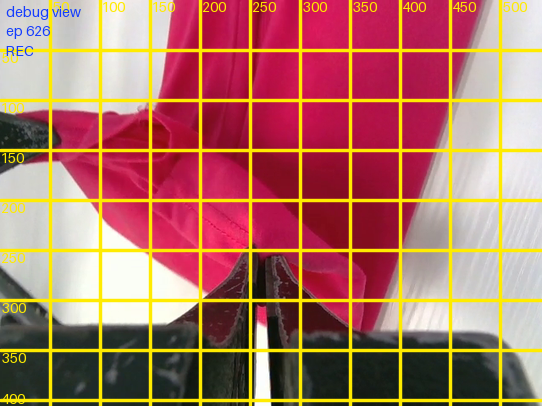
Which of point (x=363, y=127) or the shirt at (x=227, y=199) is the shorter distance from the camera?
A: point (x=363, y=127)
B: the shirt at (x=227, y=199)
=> B
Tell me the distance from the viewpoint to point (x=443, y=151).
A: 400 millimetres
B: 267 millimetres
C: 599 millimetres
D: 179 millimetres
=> D
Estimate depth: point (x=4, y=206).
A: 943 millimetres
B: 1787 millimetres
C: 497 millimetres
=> C
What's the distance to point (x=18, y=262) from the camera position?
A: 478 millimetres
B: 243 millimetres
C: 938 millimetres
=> A
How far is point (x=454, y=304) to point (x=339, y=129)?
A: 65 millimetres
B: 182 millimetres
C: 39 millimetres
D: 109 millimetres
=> D
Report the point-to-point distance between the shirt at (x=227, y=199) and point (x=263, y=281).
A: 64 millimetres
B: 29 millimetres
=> A
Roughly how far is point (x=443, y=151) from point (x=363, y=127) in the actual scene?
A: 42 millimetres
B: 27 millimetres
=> A
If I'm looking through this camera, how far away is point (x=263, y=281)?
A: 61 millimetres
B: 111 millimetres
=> B
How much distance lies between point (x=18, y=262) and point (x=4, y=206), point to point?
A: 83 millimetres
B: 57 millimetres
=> A
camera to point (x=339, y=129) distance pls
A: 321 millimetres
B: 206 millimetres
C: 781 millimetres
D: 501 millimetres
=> B
